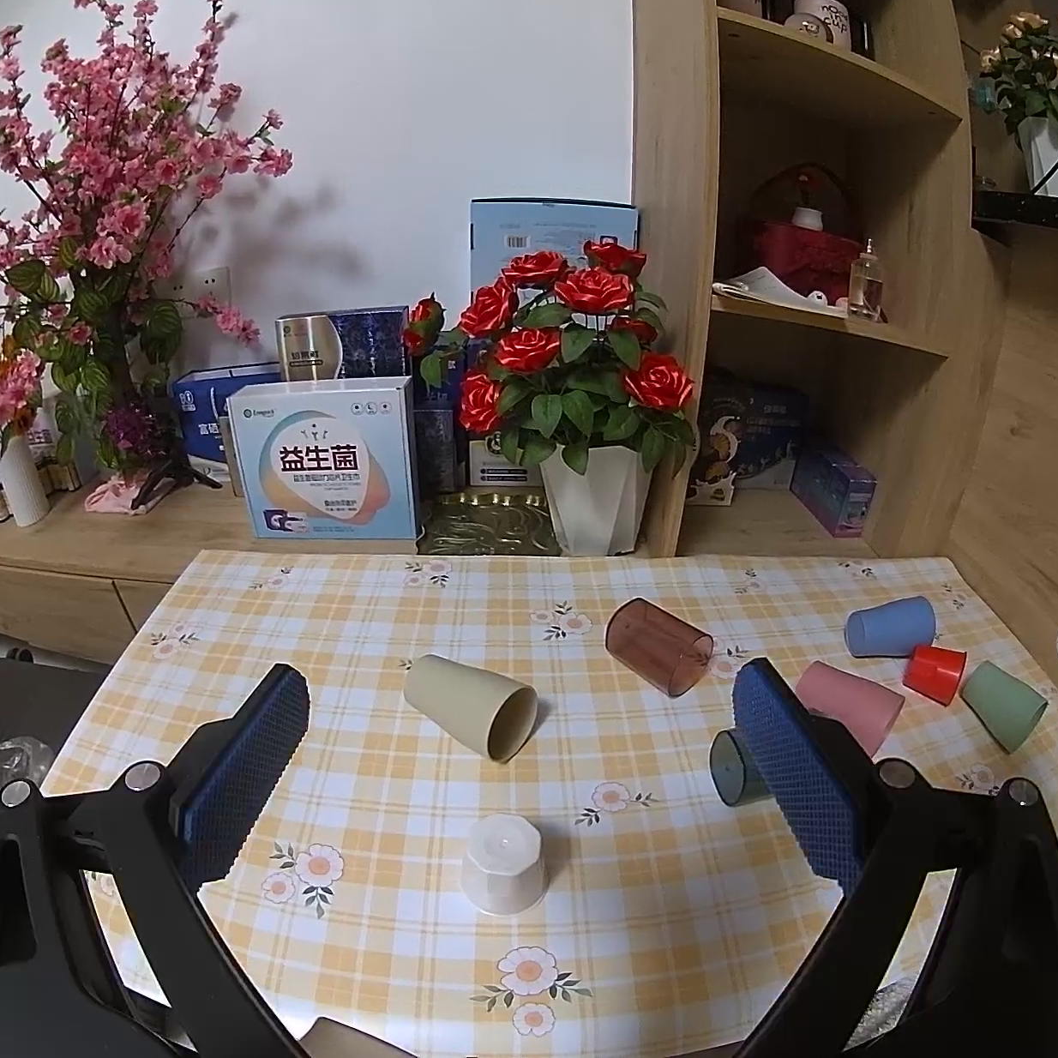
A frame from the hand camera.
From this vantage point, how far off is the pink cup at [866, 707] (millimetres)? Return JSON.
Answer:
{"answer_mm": 376}
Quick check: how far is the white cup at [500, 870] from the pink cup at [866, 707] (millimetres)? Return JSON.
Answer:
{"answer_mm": 345}
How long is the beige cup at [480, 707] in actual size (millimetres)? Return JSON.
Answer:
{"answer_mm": 120}
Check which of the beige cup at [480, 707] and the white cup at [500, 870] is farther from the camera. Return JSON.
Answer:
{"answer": "beige cup"}
